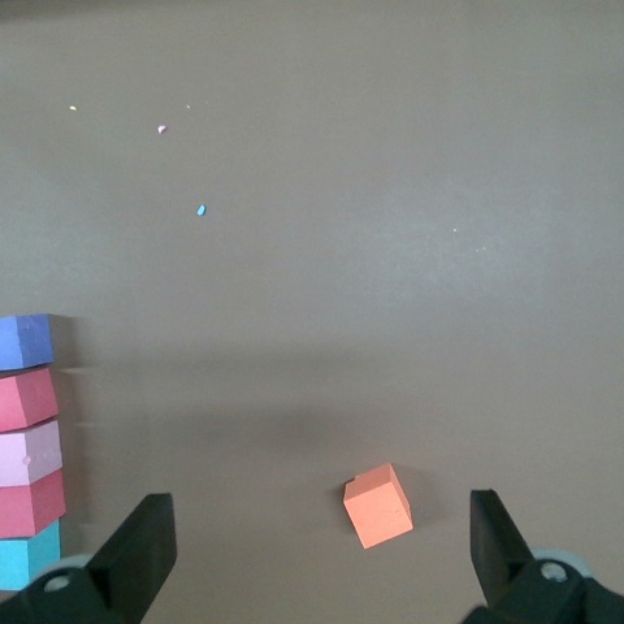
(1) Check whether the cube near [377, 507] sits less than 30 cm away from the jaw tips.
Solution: no
